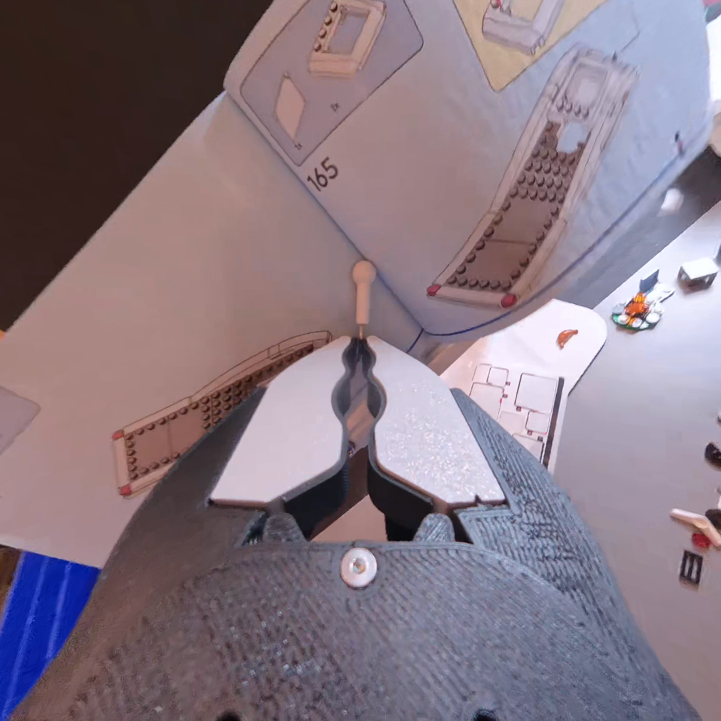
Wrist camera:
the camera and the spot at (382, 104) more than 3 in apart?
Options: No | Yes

Yes

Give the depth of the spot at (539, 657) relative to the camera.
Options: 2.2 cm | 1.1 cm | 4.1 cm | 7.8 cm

4.1 cm

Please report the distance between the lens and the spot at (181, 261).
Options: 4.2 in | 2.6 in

4.2 in

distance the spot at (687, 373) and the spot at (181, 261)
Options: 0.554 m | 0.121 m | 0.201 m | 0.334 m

0.334 m

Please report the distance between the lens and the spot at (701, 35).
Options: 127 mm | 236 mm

127 mm

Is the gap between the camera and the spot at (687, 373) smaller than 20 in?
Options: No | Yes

Yes

